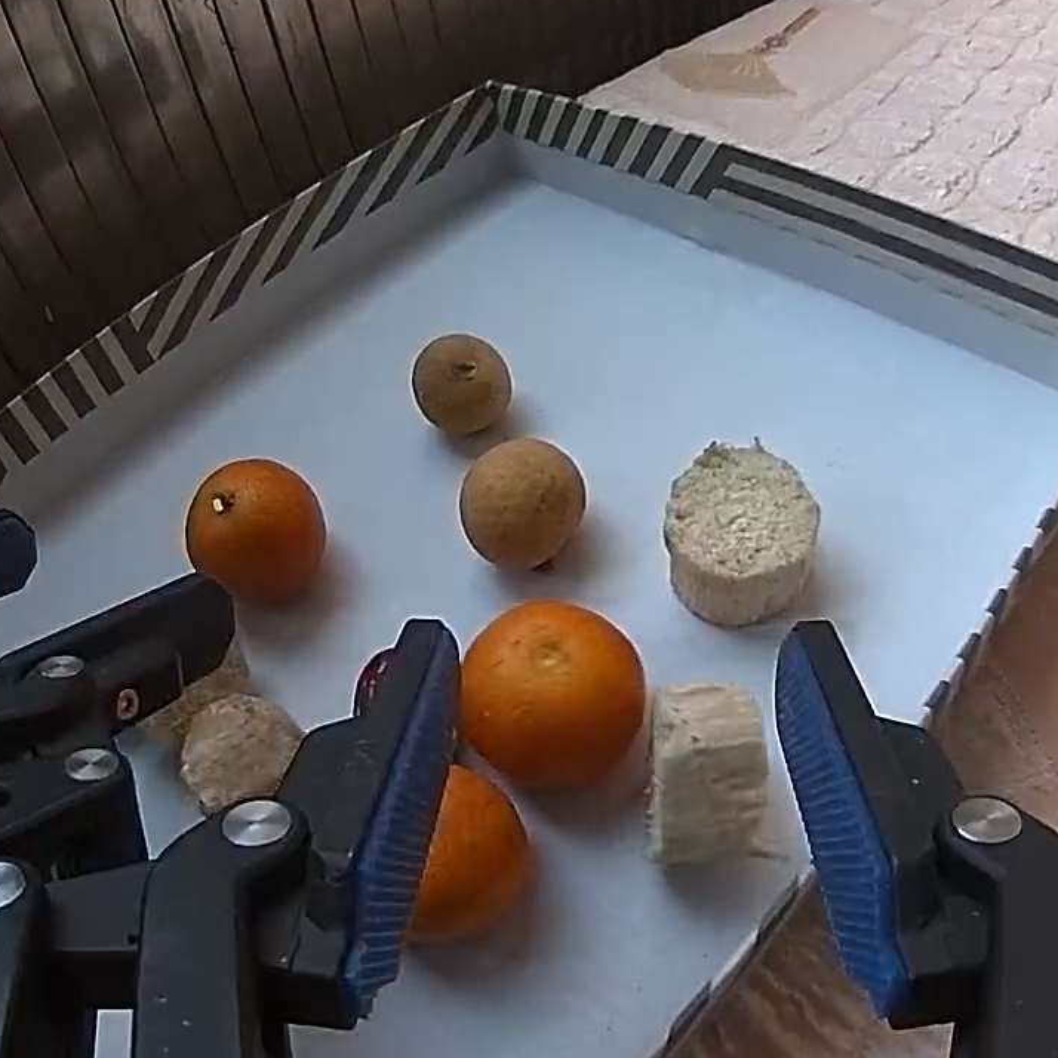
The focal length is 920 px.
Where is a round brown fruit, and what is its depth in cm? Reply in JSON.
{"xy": [525, 498], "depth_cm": 18.6}
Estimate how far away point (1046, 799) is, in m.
0.145
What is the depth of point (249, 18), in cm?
35.7
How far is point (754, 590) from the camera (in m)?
0.172
